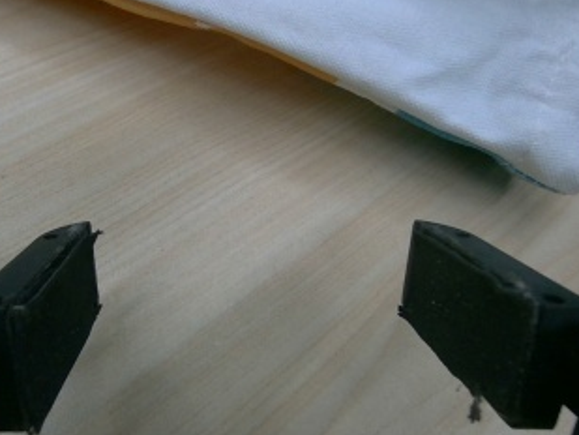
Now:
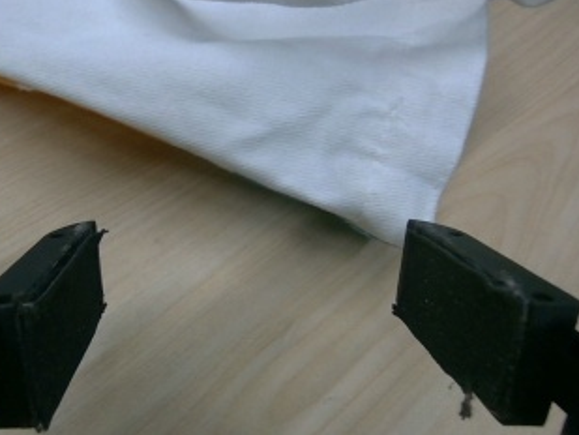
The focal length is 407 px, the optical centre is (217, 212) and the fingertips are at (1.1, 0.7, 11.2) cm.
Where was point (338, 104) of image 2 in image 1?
[506, 47]
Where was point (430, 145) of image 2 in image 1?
out of view
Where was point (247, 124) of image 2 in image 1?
[420, 63]
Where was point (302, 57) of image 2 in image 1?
[470, 3]
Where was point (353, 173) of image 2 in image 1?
[520, 114]
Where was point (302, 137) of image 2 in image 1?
[469, 79]
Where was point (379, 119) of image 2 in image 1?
[548, 62]
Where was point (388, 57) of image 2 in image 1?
[554, 4]
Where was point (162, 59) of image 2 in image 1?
[339, 0]
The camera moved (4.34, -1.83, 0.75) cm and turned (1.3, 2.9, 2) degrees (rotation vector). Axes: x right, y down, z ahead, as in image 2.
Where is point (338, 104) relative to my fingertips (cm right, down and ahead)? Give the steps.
Match in image 1: (506, 47)
Lens distortion: small
Corrected for the turn = (506, 47) rotated by (-1.3, -2.9, -2) degrees = (468, 54)
Shift in x = 468 − 338 = 130 px
Pixels from centre = 468 − 217 = 251 px
Depth = (focal length × move right − pixels from centre × move ahead) ÷ shift = (407 × 4.34 − 251 × 0.75) ÷ 130 = (1766.38 − 188.25) ÷ 130 = 1578.13 ÷ 130 = 12.1 cm
Right of the camera = (x − centre x) × depth ÷ focal length = (338 − 217) × 12.1 ÷ 407 = 3.6 cm
Down from the camera = (y − centre y) × depth ÷ focal length = (104 − 212) × 12.1 ÷ 407 = -3.2 cm
From the fingertips = (right, down, depth) − fingertips = (3.6, -3.2, 12.1) − (1.1, 0.7, 11.2) = (2.5, -3.9, 0.9) cm
Between the fingers? no
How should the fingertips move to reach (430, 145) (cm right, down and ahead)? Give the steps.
Match in image 1: out of view, so can't triangulate
Depth by eye ≈ 12.5 cm
Right of the camera = (x − centre x) × depth ÷ focal length = (430 − 217) × 12.5 ÷ 407 = 6.5 cm
Down from the camera = (y − centre y) × depth ÷ focal length = (145 − 212) × 12.5 ÷ 407 = -2.1 cm
From the fingertips = (right, down, depth) − fingertips = (6.5, -2.1, 12.5) − (1.1, 0.7, 11.2) = (5.4, -2.8, 1.3) cm
Between the fingers? no
